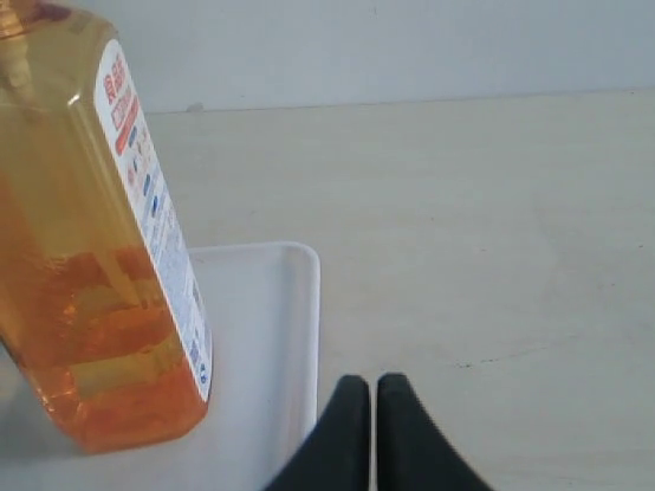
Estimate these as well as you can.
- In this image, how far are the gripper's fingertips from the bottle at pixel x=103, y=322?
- 18 centimetres.
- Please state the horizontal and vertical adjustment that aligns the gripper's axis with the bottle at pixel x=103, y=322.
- 12 centimetres left, then 4 centimetres down.
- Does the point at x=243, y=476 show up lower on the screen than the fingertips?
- Yes.
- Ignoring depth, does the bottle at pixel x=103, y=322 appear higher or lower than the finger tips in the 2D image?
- Higher.
